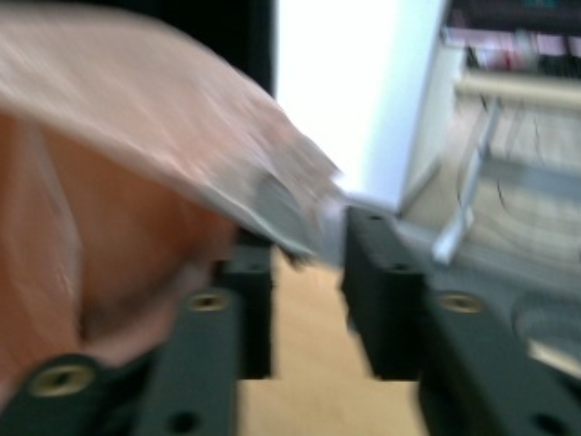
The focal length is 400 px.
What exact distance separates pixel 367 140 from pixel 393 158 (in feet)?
0.470

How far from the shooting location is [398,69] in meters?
1.635

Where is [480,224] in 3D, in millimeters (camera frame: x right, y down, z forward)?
(930, 31, 1971)

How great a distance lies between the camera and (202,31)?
142.6cm

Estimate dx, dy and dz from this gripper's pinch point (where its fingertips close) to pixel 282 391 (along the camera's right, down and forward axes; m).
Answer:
(-0.014, 0.183, 0.318)

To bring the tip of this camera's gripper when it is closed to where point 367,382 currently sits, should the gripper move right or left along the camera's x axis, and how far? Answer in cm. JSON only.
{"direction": "right", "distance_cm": 8.2}

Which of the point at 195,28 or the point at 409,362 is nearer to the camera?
the point at 409,362

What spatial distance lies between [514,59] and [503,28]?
0.119 m

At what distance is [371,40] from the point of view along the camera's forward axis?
1.632 meters

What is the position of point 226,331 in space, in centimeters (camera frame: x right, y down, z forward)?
(-1.0, 1.8, 6.3)

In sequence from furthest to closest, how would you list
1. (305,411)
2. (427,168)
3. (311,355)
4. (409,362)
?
(427,168)
(311,355)
(305,411)
(409,362)

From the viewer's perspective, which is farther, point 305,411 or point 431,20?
point 431,20

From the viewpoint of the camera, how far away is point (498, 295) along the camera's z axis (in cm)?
154.2

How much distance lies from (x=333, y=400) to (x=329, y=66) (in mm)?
1609

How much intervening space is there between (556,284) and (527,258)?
6.47 inches

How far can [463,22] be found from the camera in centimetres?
150.3

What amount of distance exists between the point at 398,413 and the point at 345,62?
62.24 inches

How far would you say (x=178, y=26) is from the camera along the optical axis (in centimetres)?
144.7

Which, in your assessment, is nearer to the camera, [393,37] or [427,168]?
[393,37]

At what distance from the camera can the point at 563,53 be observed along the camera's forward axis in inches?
56.38

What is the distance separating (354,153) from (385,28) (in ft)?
1.823

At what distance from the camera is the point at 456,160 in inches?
103.79

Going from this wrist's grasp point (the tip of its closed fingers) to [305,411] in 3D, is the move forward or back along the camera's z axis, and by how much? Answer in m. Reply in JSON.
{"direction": "forward", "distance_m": 0.301}

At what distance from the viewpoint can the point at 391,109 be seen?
1.724 metres

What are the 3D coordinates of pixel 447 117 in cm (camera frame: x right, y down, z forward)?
(89.0, -57.3, 227.1)

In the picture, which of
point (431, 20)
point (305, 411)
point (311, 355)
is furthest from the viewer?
point (431, 20)

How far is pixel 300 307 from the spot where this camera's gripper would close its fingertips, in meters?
0.446
